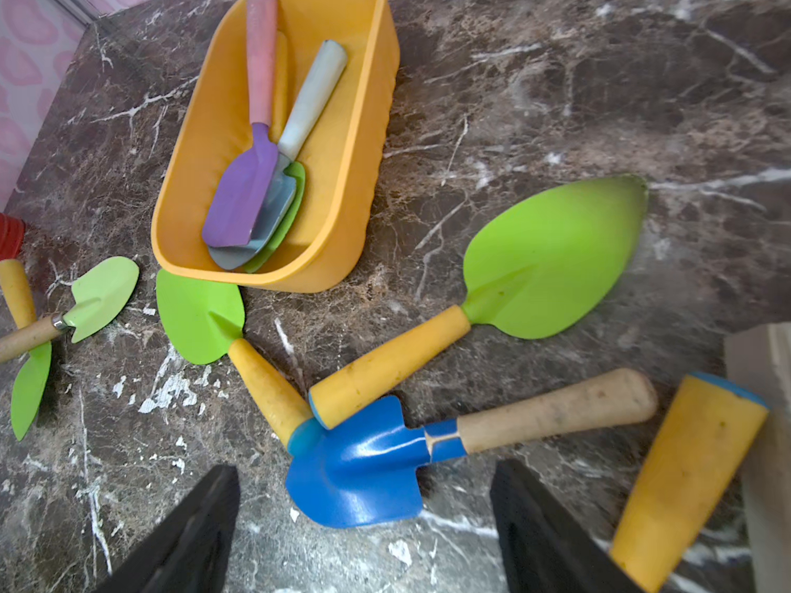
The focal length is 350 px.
- Facing the camera, which way do I nudge the bright green shovel near 546,258 so it gets nearer the purple shovel near 238,198, my right or left?
- Right
- A tray lid slides in from the camera's right side. Which is hidden first: the blue shovel near 350,481 or the bright green shovel near 546,258?
- The bright green shovel
- Assuming grippers parked at each side edge of the image and the closer one picks things up, will the right gripper pick up the purple shovel near 238,198?
- No
